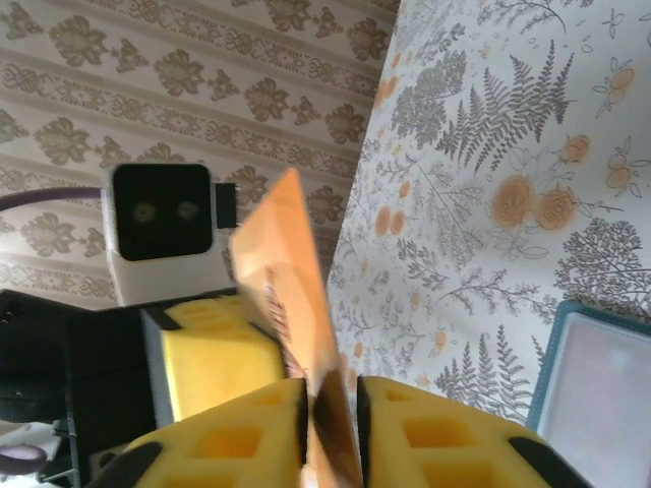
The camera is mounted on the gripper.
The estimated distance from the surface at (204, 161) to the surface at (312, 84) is 215 mm.
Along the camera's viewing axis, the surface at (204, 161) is 629 mm out.
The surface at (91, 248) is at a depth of 613 mm.
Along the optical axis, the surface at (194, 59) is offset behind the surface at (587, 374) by 392 mm.
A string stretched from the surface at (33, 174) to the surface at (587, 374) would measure 691 mm.
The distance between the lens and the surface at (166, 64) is 587 mm.
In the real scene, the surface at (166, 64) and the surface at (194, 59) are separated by 42 mm, point to point.
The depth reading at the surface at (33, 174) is 569 mm.
